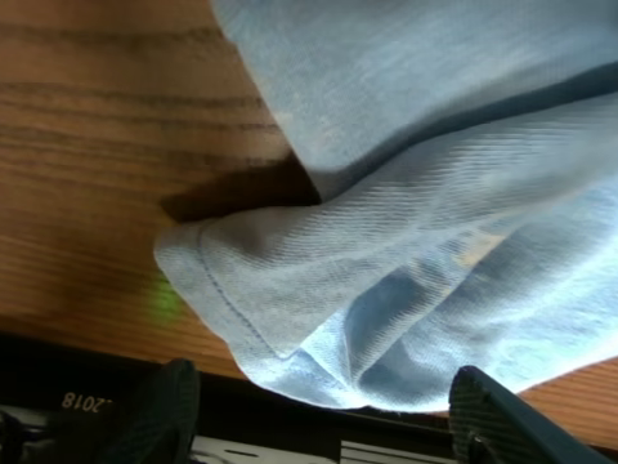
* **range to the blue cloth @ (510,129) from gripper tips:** 65 millimeters
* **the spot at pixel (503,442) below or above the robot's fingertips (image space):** below
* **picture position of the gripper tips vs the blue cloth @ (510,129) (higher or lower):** lower
